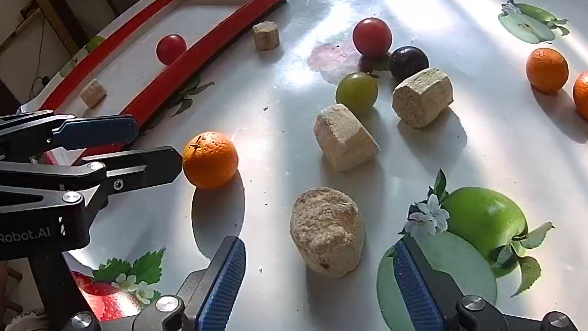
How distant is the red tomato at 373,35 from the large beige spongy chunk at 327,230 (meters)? about 0.151 m
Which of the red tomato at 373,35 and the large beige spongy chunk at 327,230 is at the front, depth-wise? the large beige spongy chunk
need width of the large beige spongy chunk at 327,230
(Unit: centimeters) about 3.4 cm
